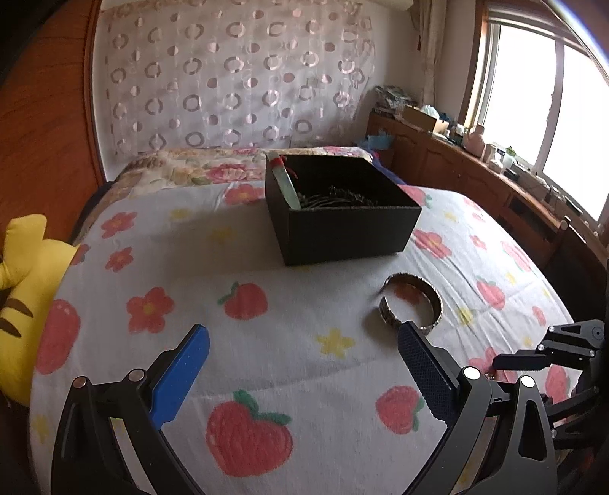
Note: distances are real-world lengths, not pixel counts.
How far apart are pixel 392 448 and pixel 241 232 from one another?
22.6 cm

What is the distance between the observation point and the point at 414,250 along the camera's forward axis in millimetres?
244

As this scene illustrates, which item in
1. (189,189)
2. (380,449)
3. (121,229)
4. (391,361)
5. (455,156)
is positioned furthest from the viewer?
(455,156)

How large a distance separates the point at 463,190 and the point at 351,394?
1.544 meters

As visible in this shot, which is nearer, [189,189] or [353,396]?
[353,396]

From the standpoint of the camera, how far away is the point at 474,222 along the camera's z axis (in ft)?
1.085

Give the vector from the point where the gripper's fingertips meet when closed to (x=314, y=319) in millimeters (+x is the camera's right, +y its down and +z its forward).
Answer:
(7, 9, 37)

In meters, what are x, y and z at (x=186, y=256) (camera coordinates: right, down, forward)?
(-0.108, -0.002, 0.197)

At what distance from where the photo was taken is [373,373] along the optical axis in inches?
5.47

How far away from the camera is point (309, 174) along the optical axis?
0.273 metres

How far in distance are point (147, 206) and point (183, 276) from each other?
15.0 centimetres

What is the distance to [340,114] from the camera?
1795 mm

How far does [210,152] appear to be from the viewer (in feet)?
3.633

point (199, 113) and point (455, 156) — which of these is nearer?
point (455, 156)

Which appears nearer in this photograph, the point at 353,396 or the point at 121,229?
the point at 353,396

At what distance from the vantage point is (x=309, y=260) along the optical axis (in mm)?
203

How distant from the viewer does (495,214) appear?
1.003 meters

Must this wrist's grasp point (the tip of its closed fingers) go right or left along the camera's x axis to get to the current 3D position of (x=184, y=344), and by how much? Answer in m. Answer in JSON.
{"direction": "left", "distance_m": 0.052}

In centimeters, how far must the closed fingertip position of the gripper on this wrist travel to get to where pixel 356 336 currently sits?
5.2

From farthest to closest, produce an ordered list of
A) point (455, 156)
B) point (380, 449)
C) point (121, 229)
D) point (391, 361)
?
point (455, 156) → point (121, 229) → point (391, 361) → point (380, 449)

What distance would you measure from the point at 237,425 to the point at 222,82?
2.013 meters

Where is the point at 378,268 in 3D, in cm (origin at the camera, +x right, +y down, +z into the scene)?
(7.1, 0.9, 21.5)

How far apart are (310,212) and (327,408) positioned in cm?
13.2

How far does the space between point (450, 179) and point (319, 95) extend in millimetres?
1263

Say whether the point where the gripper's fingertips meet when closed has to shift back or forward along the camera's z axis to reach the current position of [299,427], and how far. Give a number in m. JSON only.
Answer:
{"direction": "back", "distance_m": 0.021}

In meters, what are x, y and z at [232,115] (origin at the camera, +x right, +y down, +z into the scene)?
(-0.584, -1.161, 1.582)

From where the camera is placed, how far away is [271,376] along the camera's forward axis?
0.132 meters
